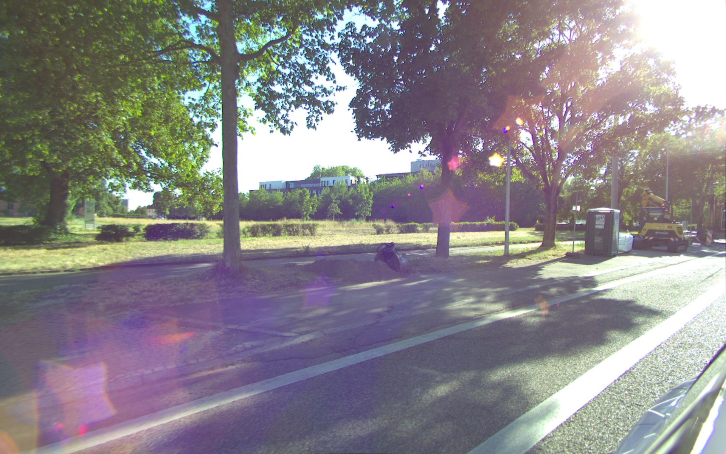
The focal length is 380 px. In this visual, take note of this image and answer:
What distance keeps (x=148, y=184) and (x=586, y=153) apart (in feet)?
77.8

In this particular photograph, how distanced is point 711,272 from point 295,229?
698 inches

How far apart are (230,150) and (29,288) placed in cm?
441

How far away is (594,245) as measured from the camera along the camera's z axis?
18865 millimetres

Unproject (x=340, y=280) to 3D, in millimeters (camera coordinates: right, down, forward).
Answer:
(-437, 1326, 9003)

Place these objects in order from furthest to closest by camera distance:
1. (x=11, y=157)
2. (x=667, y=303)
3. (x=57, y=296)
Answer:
(x=11, y=157), (x=667, y=303), (x=57, y=296)

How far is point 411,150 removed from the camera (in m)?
13.3

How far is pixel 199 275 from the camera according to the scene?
7.93m

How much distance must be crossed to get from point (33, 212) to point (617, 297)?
67.1ft

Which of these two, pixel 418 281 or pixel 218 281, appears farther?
pixel 418 281

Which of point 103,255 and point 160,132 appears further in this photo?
point 160,132

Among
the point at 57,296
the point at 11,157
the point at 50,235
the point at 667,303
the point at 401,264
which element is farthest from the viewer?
the point at 11,157

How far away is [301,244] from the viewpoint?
15560mm

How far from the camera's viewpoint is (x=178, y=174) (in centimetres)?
1709

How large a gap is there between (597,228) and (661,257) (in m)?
2.84

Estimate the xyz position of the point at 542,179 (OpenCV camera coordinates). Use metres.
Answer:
(9.15, -2.08, 18.63)

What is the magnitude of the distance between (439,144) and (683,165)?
35.6 m

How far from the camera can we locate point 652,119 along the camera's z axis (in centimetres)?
1793

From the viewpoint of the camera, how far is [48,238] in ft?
47.1

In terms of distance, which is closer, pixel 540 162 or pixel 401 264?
pixel 401 264

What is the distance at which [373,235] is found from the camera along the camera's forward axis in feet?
74.3

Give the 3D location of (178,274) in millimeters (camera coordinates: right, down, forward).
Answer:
(-3899, 1090, 8140)

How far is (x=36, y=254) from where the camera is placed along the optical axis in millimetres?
10904
